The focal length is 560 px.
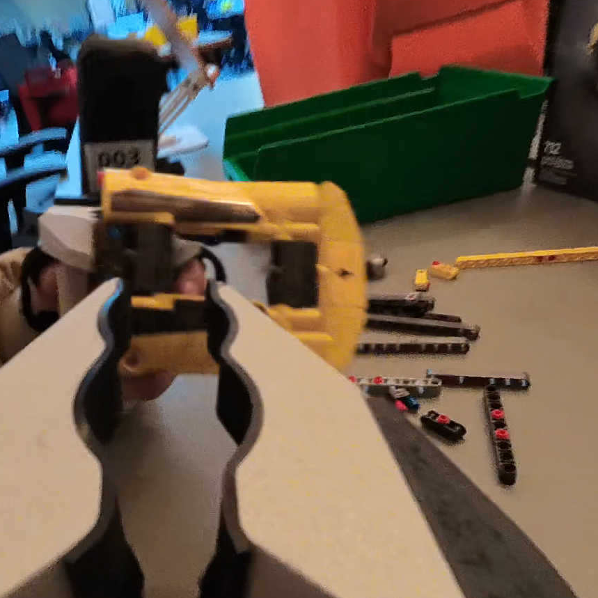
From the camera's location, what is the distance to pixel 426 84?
780 millimetres

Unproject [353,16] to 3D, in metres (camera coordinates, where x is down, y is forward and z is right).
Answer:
(-0.346, 0.762, 0.051)

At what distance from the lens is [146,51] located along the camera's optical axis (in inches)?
11.49

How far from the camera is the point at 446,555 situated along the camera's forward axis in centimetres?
7.2

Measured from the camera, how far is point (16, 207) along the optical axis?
3.930 ft

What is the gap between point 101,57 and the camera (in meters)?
0.284

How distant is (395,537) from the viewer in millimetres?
73

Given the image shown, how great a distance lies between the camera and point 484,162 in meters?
0.627

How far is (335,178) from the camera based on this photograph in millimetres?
584

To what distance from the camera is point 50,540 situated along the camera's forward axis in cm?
6.3
